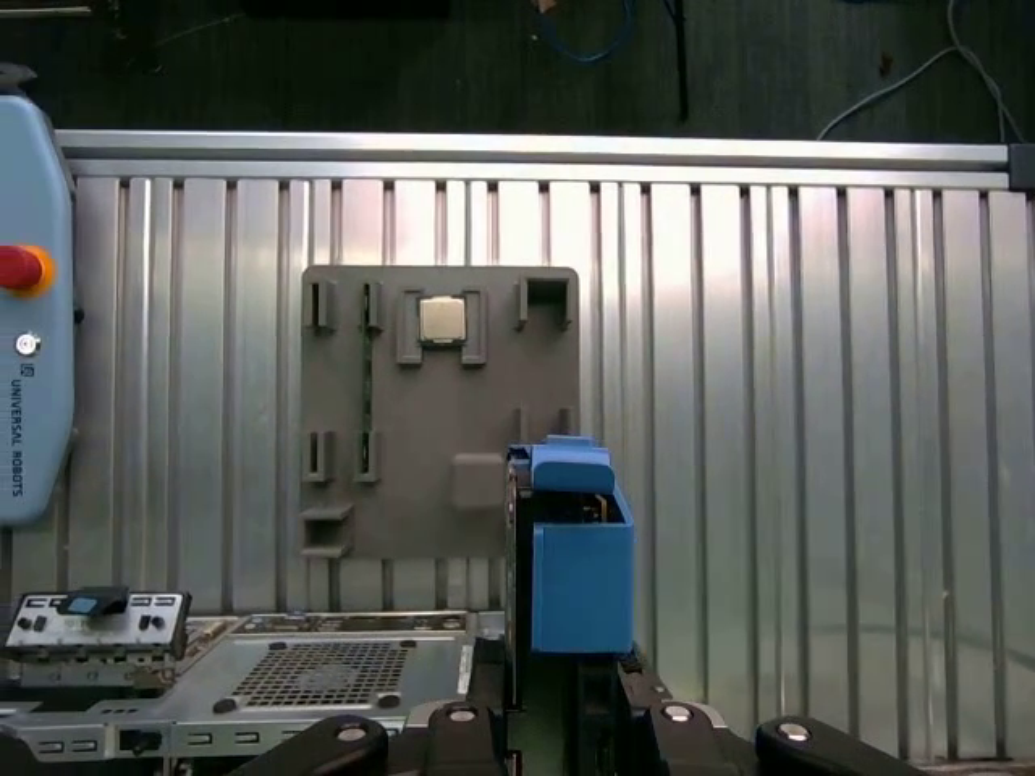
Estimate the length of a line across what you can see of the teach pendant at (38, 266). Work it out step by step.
Physical span: about 28.4 cm
Endpoints: (38, 107), (38, 518)
Span in the image = 518 - 107 = 411 px
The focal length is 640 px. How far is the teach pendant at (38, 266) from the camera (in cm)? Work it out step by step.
Distance from the camera = focal length * physical span / span in the image = 640 * 28.4 / 411 = 44.2 cm
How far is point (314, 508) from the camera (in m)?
0.450
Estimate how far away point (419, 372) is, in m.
0.473
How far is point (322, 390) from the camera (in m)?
0.469
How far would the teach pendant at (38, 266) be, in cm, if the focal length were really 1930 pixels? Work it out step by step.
Distance from the camera = focal length * physical span / span in the image = 1930 * 28.4 / 411 = 133.4 cm
